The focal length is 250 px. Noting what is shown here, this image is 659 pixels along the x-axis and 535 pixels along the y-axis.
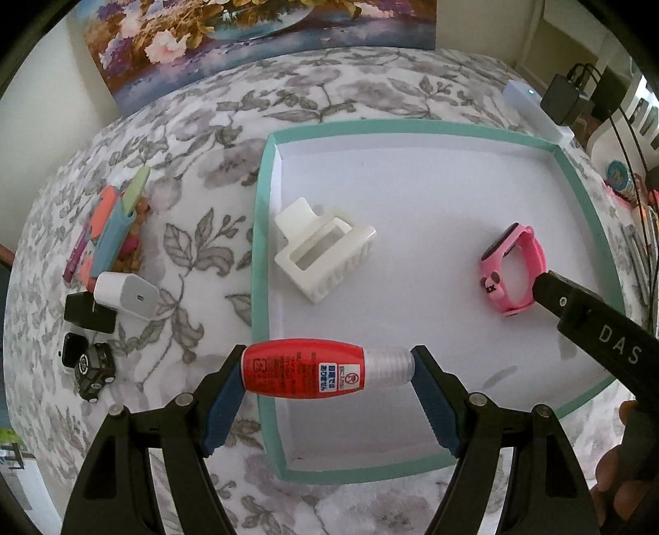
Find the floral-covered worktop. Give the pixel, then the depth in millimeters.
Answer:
[329, 94], 222 millimeters

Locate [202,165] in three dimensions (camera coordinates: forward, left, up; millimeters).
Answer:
(205, 123, 114)

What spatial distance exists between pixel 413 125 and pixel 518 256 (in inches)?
5.12

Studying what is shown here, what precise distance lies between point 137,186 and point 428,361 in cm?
22.4

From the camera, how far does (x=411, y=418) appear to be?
13.0 cm

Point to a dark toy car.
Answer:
[94,370]

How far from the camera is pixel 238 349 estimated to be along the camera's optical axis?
0.107 meters

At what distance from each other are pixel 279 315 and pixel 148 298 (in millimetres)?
107

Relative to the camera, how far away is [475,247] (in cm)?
15.6

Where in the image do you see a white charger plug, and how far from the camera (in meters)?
[125, 294], 0.133 meters

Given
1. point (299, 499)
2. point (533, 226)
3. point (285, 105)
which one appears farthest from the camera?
point (285, 105)

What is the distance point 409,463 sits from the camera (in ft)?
0.354

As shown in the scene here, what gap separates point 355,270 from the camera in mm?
158

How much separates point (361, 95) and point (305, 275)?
0.735 ft

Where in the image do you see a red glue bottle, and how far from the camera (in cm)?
(304,373), 10.0 cm

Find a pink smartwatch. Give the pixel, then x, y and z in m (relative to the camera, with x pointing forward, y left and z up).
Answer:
[515, 270], at (0.147, -0.135, 0.009)

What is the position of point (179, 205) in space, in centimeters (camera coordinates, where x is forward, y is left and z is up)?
(19.3, 13.5, 7.0)

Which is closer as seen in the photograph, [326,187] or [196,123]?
[326,187]

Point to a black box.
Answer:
(89, 317)

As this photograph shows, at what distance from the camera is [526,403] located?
12.1 cm

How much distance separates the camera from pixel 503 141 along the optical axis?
0.167 metres

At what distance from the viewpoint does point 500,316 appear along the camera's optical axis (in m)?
0.141
